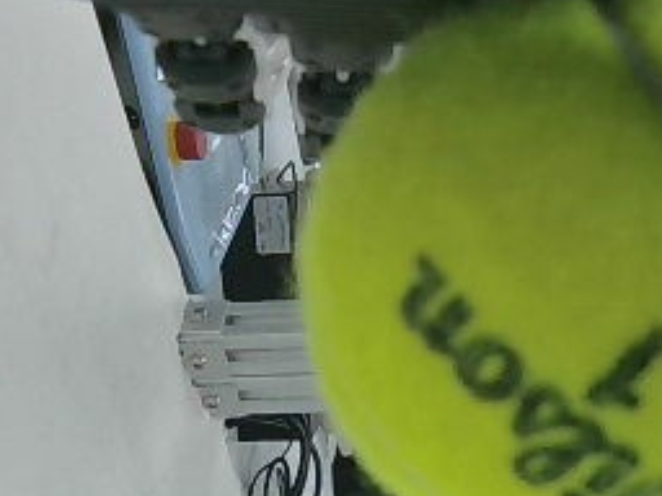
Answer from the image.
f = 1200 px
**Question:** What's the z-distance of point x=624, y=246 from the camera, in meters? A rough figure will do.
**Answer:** 0.10 m

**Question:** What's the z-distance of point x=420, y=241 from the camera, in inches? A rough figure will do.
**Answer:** 4 in

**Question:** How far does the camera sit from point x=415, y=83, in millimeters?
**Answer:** 102 mm

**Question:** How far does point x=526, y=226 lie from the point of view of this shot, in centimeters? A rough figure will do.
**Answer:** 10 cm

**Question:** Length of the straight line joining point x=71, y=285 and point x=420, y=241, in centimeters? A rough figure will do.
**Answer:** 44 cm

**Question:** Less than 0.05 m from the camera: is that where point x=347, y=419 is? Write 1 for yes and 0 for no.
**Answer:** 0

